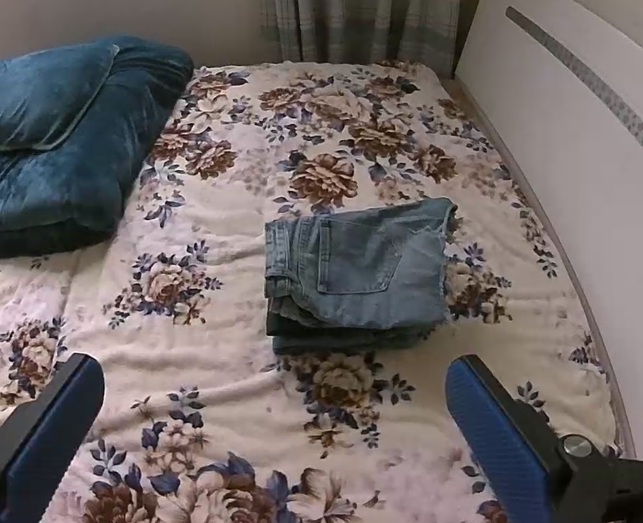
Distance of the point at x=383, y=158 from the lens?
40 inches

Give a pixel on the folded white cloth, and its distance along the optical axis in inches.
There isn't a folded white cloth in this view.

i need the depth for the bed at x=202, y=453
23 inches

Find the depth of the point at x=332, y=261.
27 inches

